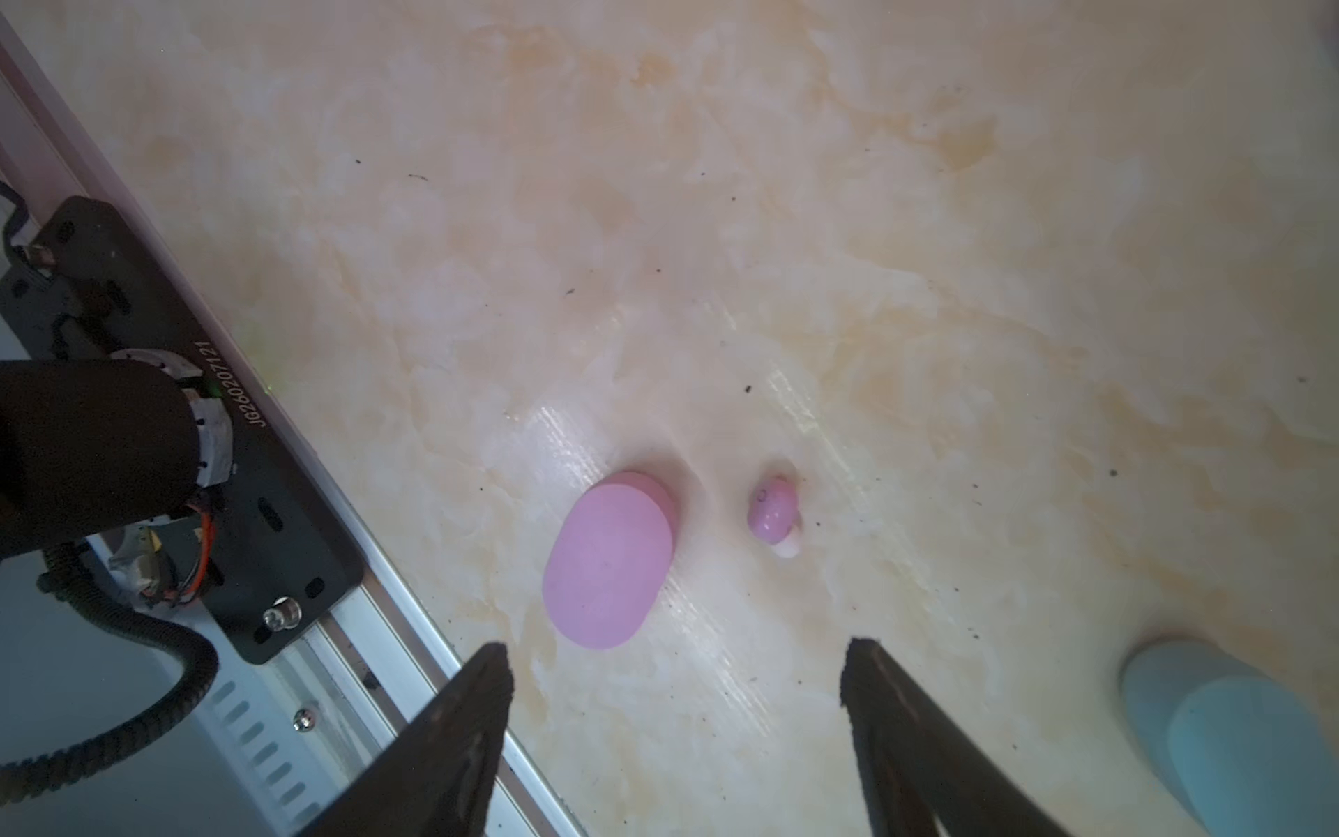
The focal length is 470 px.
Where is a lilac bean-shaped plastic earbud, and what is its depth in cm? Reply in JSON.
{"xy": [773, 517], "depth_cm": 16.8}
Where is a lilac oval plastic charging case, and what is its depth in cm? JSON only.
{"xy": [609, 562], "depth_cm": 16.5}
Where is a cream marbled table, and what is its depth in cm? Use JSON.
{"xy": [797, 217], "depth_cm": 17.1}
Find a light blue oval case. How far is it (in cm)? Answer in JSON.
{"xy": [1224, 731], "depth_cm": 14.4}
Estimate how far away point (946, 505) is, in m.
0.172
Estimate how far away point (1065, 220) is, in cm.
16.0
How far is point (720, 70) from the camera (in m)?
0.170
